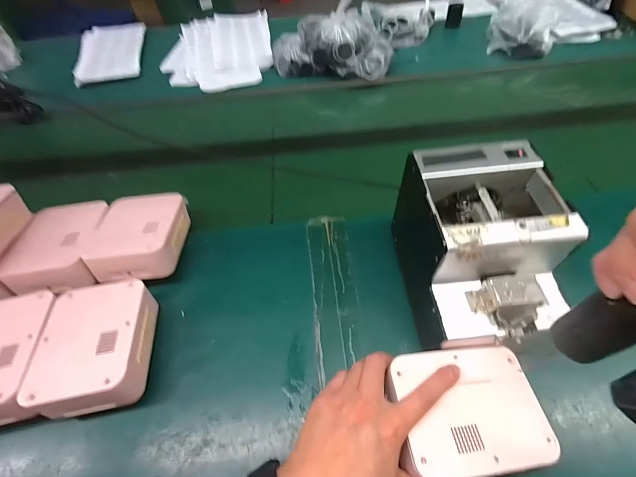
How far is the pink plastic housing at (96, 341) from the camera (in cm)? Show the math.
Opposite edges: (141, 281), (19, 405)
Physical span ≈ 19.2 cm
Span in the image = √((141 - 19)² + (405 - 281)²) = 174 px
Focal length ≈ 330 px
Depth = focal length · physical span / span in the image = 330 · 19.2 / 174 = 36.4 cm
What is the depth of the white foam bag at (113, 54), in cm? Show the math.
Opposite edges: (72, 70), (141, 70)
Physical span ≈ 17.9 cm
Span in the image = 141 - 72 = 69 px
Depth = focal length · physical span / span in the image = 330 · 17.9 / 69 = 85.6 cm
